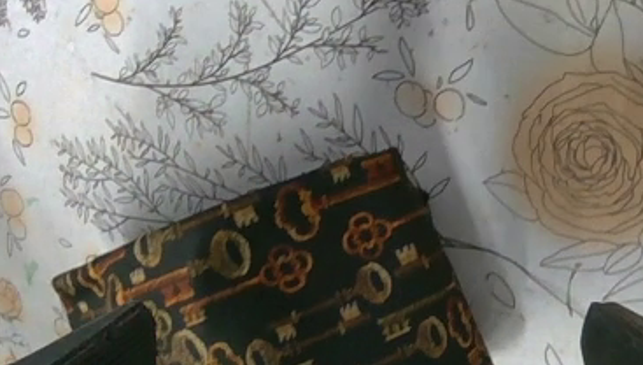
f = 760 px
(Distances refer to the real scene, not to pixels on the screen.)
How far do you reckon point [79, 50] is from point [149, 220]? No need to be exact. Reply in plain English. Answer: The real-world distance between point [79, 50] and point [149, 220] is approximately 6 centimeters.
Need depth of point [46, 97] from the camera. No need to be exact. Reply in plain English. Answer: The camera sees point [46, 97] at a depth of 26 centimeters.
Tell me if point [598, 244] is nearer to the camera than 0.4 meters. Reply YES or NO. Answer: YES
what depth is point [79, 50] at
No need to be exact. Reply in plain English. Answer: The depth of point [79, 50] is 25 centimeters.
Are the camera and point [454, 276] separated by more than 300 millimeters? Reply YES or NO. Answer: NO
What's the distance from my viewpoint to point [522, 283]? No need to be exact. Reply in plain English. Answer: In camera coordinates, point [522, 283] has a depth of 19 centimeters.
